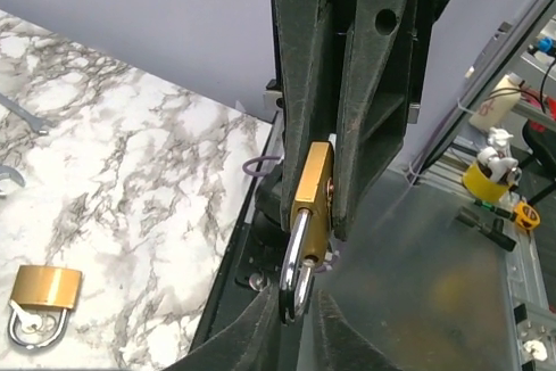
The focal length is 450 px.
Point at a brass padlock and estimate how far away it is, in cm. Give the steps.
Pixel: (43, 288)
Opposite edges: (35, 348), (49, 267)
Size in pixels = sqrt((49 - 35)^2 + (348 - 267)^2) = 82 px
Actual size ≈ 9.4 cm
Depth = focal length * actual size / size in pixels = 450 * 9.4 / 82 = 51.6 cm
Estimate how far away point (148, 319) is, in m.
0.55
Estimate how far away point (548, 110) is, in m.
1.28
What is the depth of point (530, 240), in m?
0.93
